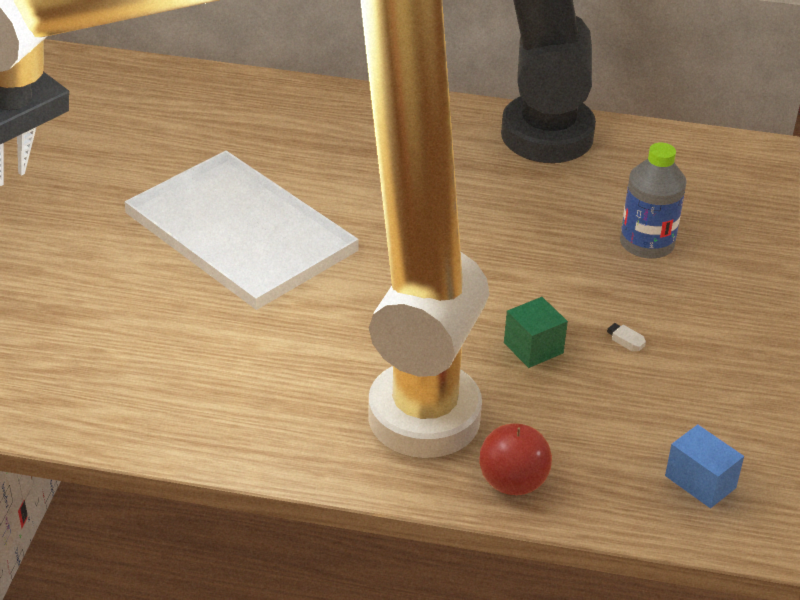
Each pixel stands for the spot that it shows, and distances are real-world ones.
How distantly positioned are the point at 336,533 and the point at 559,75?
105.2 cm

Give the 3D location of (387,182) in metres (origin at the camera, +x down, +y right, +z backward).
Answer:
(-0.106, -0.011, -1.388)

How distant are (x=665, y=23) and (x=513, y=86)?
24.2 centimetres

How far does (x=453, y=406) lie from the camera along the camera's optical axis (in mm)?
1566

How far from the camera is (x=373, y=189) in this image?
1905 mm

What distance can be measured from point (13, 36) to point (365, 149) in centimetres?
62.5

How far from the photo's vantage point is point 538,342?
164.9cm

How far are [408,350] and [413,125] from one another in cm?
24.7

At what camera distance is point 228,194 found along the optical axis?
1884 mm

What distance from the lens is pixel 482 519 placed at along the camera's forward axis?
59.13 inches

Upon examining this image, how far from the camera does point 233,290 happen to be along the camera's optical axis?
174.6cm

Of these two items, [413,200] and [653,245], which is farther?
[653,245]

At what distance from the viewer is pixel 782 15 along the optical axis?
208.7cm

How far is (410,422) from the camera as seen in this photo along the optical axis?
155.1 centimetres

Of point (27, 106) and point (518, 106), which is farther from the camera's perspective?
point (518, 106)

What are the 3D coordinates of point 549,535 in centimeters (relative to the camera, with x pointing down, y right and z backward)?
(22.7, 14.4, -148.9)

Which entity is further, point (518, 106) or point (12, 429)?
point (518, 106)
